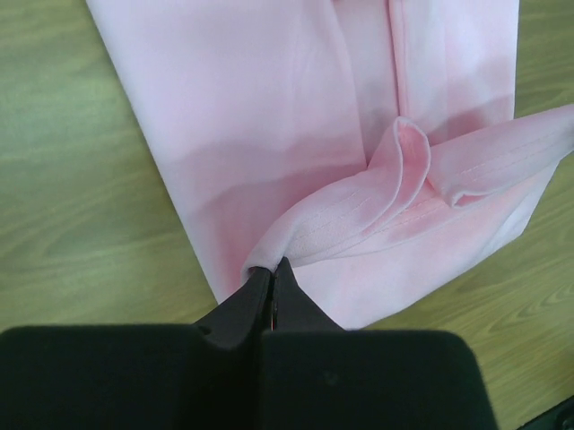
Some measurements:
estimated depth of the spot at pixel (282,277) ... 12 cm.
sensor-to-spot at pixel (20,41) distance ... 15 cm.
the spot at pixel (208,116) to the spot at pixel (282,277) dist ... 10 cm.
